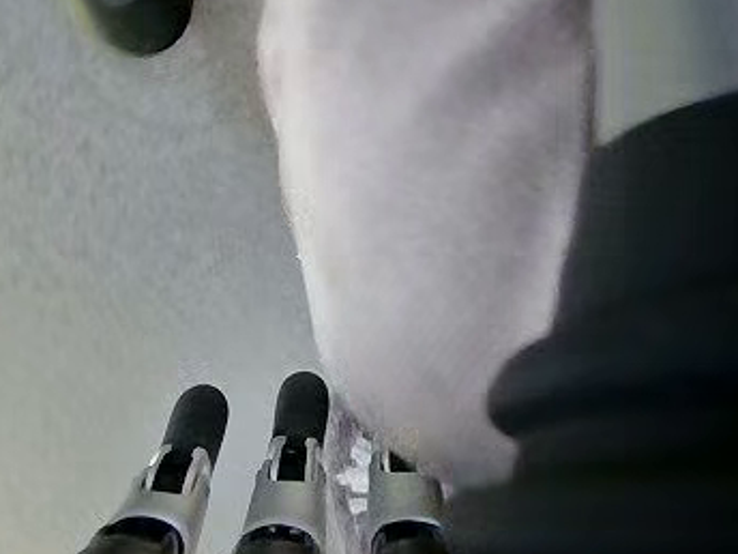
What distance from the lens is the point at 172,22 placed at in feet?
1.094

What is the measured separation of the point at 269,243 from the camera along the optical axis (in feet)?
1.354

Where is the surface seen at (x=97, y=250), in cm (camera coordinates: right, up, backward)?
(-16.7, 1.7, -39.9)

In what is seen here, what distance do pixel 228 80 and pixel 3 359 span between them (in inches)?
9.53

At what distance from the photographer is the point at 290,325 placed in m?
0.445

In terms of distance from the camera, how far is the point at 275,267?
0.421m

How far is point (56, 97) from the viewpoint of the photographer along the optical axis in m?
0.351

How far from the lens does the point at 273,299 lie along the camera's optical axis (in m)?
0.433

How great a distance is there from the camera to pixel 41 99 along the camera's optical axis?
35.1cm

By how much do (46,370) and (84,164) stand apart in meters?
0.153

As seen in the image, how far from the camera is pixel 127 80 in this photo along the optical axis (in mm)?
352

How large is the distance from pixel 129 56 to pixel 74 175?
7.9 centimetres

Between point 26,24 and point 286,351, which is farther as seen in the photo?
point 286,351

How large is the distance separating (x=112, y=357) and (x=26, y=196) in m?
0.123

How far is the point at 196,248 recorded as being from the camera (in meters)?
0.407

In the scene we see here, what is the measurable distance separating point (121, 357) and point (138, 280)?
6.2cm

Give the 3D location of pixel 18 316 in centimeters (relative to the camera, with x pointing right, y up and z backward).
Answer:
(-22.4, -2.5, -41.6)

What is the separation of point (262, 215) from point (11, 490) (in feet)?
0.943

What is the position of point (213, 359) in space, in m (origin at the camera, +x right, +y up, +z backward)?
(-0.107, -0.056, -0.451)
